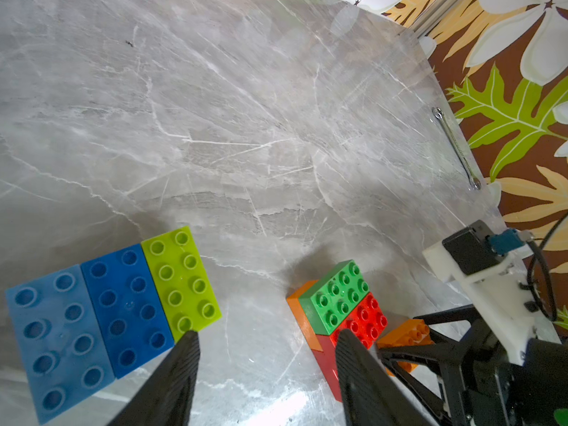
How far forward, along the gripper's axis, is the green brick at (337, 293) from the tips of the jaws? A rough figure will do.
4 in
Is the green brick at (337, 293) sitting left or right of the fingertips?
Right
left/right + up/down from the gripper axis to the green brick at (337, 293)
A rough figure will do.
Right 2 in, down 3 in
